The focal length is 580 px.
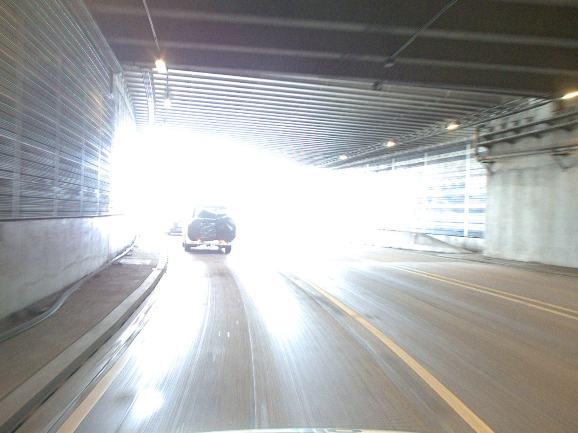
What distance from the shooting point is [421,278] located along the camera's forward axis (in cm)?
1398

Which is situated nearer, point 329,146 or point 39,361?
point 39,361

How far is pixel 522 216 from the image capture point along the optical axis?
19.7m

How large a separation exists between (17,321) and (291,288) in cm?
579

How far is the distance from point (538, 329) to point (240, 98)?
14.3 meters

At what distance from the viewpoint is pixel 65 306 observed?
874 centimetres

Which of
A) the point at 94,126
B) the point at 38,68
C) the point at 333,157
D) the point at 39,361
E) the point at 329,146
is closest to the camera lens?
the point at 39,361

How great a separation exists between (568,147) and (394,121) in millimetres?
7735

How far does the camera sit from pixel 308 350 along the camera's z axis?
21.7 ft

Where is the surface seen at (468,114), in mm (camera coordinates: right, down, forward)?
(6549, -3557, 21284)

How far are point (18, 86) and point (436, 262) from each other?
560 inches

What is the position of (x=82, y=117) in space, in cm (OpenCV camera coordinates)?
(-410, -187, 1153)

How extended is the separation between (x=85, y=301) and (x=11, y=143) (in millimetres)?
2840

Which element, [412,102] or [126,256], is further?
[412,102]

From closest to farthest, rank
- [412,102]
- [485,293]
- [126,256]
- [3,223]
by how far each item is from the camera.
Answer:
1. [3,223]
2. [485,293]
3. [126,256]
4. [412,102]

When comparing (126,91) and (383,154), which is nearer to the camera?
(126,91)

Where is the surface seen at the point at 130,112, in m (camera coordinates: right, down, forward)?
(-5.66, -3.53, 20.73)

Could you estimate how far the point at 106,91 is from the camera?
14315 millimetres

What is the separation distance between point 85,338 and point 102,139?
8081 millimetres

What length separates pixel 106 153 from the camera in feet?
48.1

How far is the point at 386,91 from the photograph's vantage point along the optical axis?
18.0 meters

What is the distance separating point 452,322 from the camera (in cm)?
837

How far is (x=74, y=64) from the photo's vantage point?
10.8 meters
